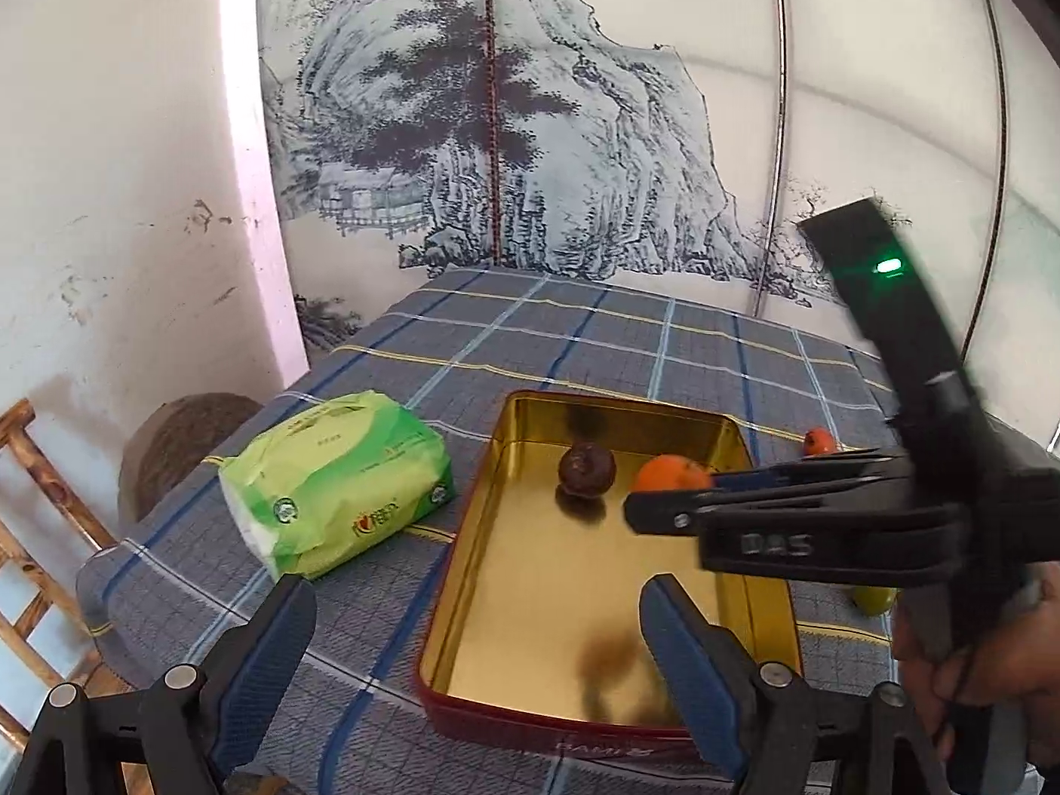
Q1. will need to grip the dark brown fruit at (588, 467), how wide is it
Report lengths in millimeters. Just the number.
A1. 39

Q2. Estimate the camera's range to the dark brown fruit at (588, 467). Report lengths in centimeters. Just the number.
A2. 30.6

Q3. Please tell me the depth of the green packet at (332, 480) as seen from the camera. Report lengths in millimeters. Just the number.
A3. 259

